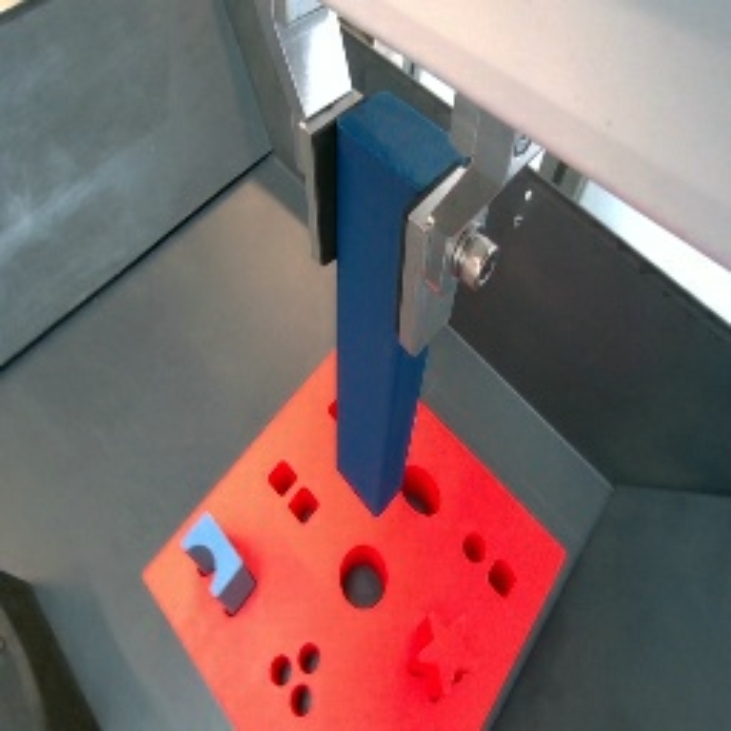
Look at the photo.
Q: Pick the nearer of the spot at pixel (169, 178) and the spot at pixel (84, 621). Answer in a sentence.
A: It looks like the spot at pixel (84, 621) is nearer.
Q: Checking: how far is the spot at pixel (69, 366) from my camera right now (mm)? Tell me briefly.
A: About 455 millimeters from the camera.
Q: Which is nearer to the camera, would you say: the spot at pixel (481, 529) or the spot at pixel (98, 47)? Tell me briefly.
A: The spot at pixel (481, 529), I think.
